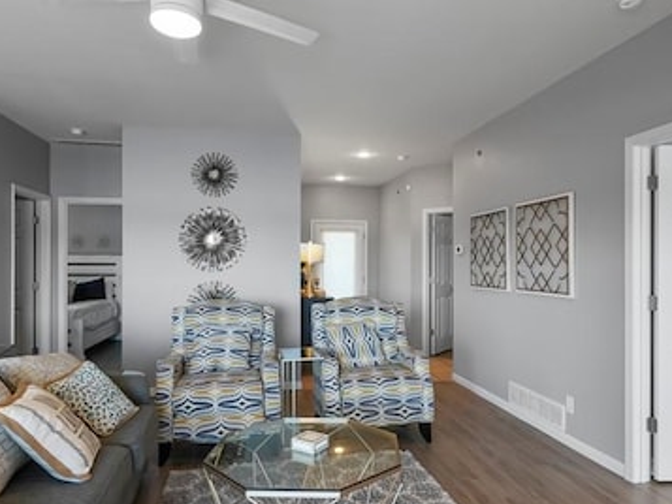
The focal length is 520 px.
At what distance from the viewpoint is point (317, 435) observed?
233 centimetres

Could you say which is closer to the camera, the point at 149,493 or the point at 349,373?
the point at 149,493

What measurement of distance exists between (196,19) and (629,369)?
284 cm

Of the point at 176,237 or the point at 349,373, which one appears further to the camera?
the point at 176,237

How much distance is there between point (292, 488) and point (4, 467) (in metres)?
1.03

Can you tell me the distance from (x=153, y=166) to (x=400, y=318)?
270cm

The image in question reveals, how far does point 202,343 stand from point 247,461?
1.83m

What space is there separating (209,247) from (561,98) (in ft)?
10.5

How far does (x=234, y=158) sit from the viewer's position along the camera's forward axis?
500cm

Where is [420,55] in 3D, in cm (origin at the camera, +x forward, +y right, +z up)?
(317, 52, 118)

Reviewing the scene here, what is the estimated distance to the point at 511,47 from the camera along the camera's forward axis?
3.07 meters

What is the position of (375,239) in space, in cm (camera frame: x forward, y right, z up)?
(825, 64, 18)

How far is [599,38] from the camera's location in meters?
2.93

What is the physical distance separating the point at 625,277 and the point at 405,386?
154cm

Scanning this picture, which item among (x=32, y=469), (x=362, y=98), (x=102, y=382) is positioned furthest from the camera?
(x=362, y=98)

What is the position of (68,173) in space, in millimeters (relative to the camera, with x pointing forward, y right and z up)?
(5734, -2879, 832)

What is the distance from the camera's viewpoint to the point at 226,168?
4.99m

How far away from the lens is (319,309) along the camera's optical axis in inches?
161

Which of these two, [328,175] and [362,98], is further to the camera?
[328,175]

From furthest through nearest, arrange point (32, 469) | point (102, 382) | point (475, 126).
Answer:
point (475, 126), point (102, 382), point (32, 469)

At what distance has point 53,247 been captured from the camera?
5.60m

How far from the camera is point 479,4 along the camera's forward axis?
2.55m

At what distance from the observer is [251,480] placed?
1968mm
